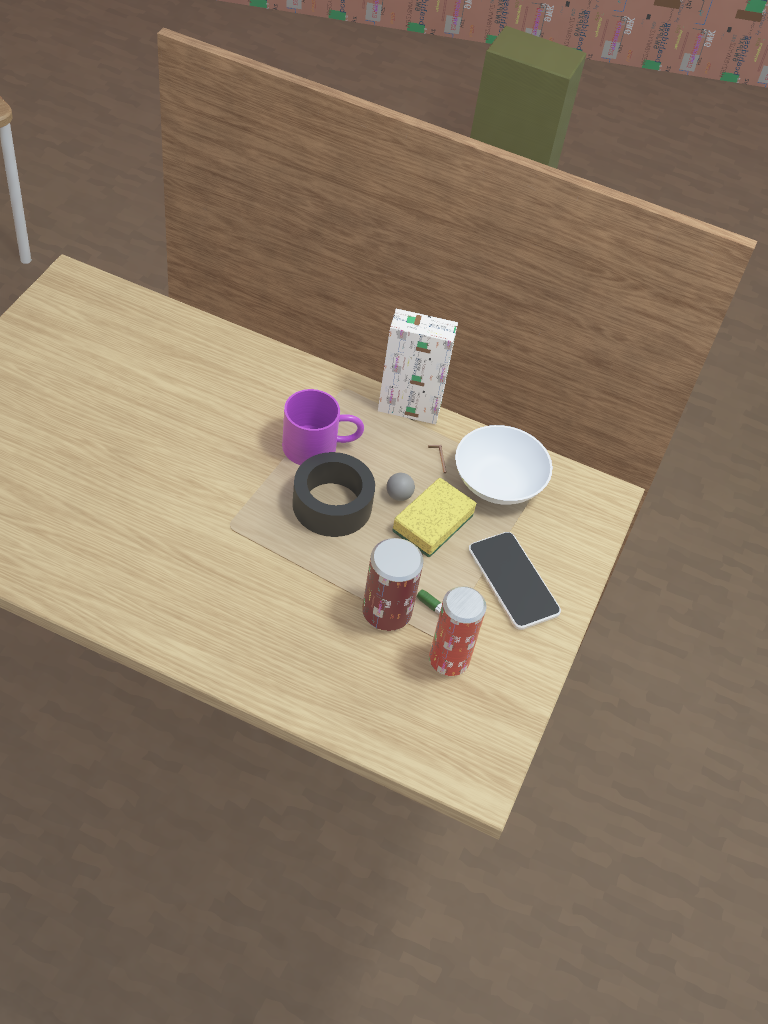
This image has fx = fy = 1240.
Prompt: Compute the norm of the vector from point (114,575) to the bowl located at (503,464). Report lengths in feet. Leave out the unit.
Response: 1.9

Prompt: the depth at the can located at (457,630) in feet? Leave out the unit.
Response: 4.9

Prompt: How far off is the bowl located at (503,464) from whoever took this picture in feet? Leave out the unit.
Response: 5.9

Prompt: Does the mug located at (314,416) lie beyond 9.4 feet of the camera?
Response: no

Prompt: distance from the can located at (457,630) to the mug located at (314,416) in feet? Leave out the unit.
Response: 1.5

Prompt: What depth would a depth sensor at the camera report for point (495,410) in feet? Leave out the unit.
Response: 7.6

Prompt: Report the depth value at point (376,483). Report lengths in feet. Leave out the unit.
Response: 5.8

Prompt: Does point (190,861) fall at a range of less than 4 feet from the camera?
Response: no

